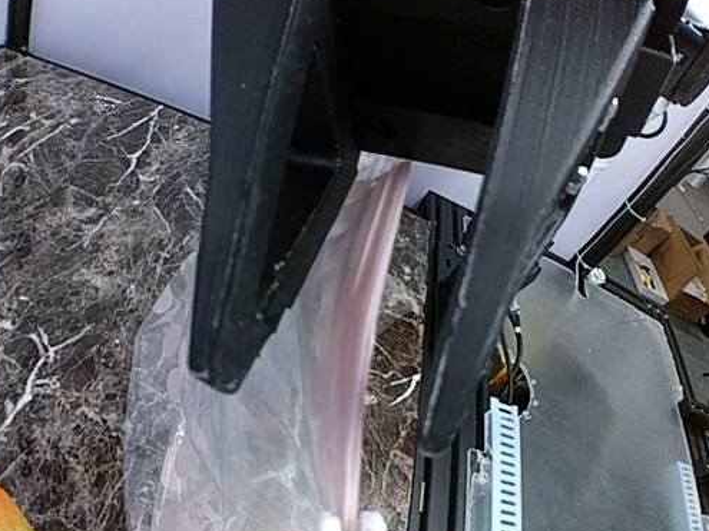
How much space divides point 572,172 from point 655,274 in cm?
346.4

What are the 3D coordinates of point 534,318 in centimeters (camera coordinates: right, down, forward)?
(24.8, 7.1, 64.2)

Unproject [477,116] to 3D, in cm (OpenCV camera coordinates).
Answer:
(3.0, -3.6, 11.3)

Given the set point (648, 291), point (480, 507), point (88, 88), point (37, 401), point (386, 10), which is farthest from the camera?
point (648, 291)

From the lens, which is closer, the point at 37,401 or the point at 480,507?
the point at 37,401

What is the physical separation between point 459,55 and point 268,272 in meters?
0.06

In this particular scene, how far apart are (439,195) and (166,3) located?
1.611 ft

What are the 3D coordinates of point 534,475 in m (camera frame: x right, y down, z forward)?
(0.193, 0.221, 0.463)

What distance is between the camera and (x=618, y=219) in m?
0.70

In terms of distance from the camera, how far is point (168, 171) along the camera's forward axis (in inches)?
21.14

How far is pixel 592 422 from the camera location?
21.90 inches

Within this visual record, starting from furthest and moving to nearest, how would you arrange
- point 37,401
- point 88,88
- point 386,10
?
point 88,88 → point 37,401 → point 386,10

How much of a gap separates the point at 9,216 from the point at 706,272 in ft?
11.97

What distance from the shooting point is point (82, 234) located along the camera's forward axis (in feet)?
1.40

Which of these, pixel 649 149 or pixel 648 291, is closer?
pixel 649 149

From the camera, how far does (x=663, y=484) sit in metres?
0.54

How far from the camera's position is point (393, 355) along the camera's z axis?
495 mm

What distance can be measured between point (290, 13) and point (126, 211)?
0.46 m

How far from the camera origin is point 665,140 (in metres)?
0.60

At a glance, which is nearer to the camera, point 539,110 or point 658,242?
point 539,110

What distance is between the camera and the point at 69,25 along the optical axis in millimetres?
605

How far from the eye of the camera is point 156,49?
624 millimetres

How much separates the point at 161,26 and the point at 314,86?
64.8 cm
